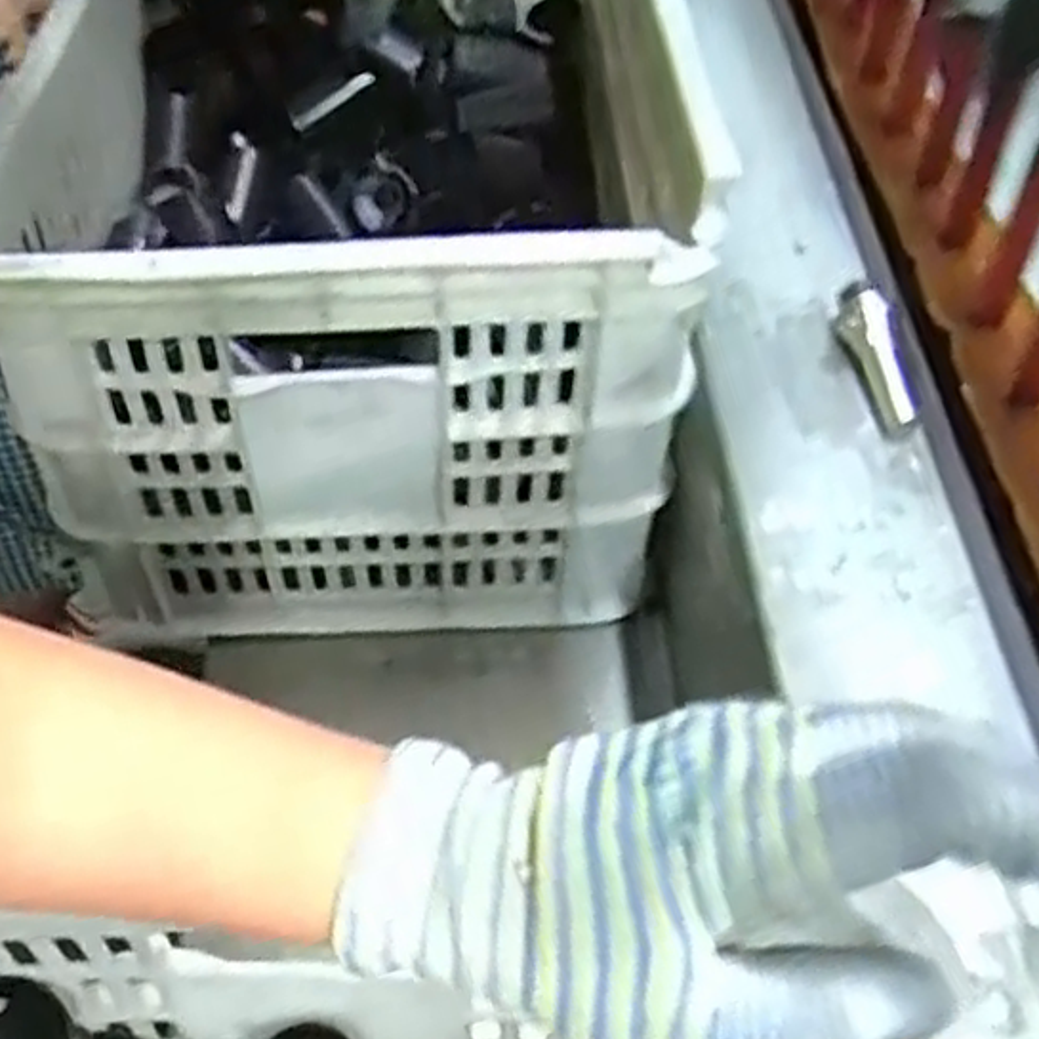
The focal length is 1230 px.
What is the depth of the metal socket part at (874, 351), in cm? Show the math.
Edge pixels: (845, 288), (915, 427)
Physical size ~ 7.3 cm
Size in pixels = sqrt((915 - 845)**2 + (427 - 288)**2) = 156 px
Depth = focal length * physical size / size in pixels = 1230 * 7.3 / 156 = 57.6 cm
